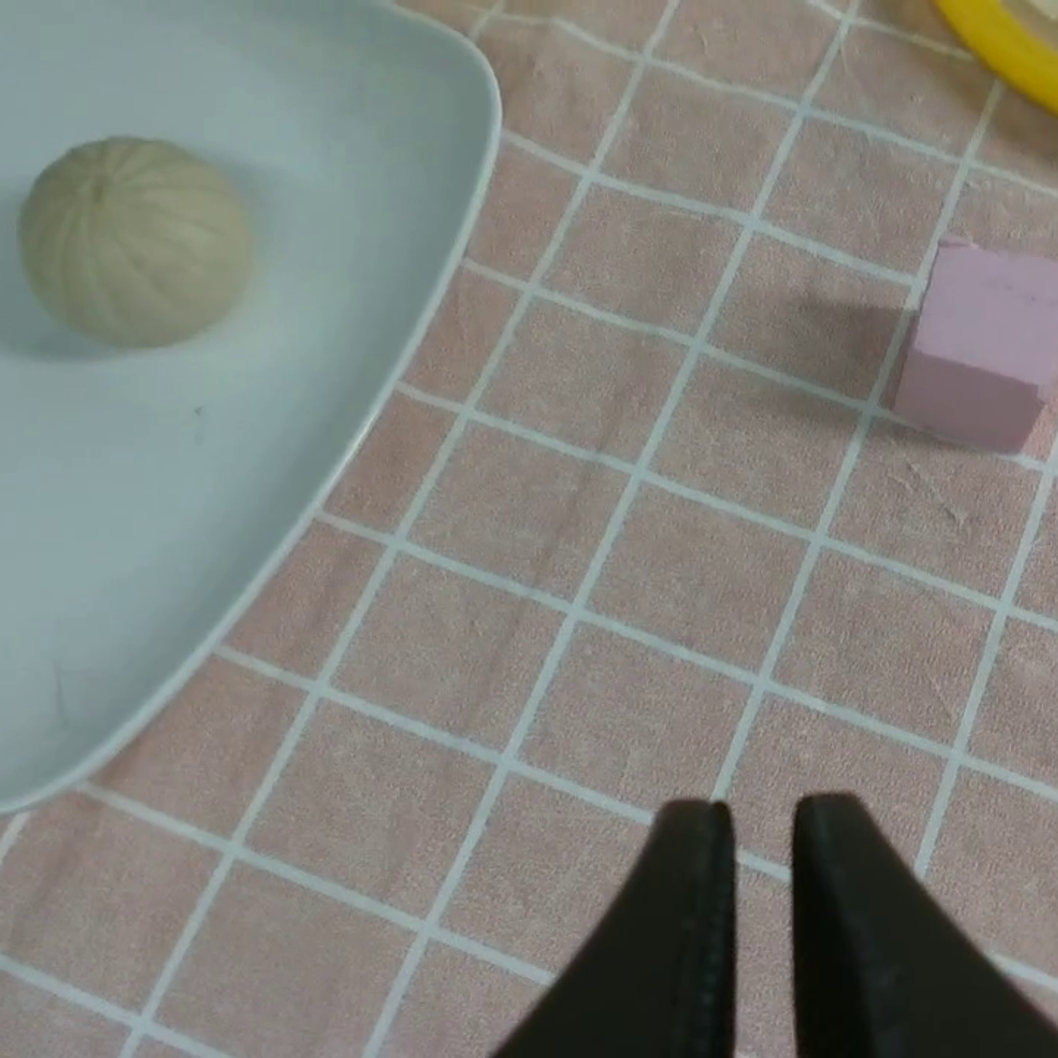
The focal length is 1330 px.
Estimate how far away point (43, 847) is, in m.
0.295
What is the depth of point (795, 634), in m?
0.317
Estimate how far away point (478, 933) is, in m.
0.289
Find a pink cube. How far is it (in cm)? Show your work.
Pixel: (985, 354)
Edges: (961, 441), (1011, 253)
Size in pixels = sqrt((1011 - 961)**2 + (441 - 253)**2) = 195 px
Physical size ~ 4.7 cm
Depth = focal length * physical size / size in pixels = 1330 * 4.7 / 195 = 32.1 cm
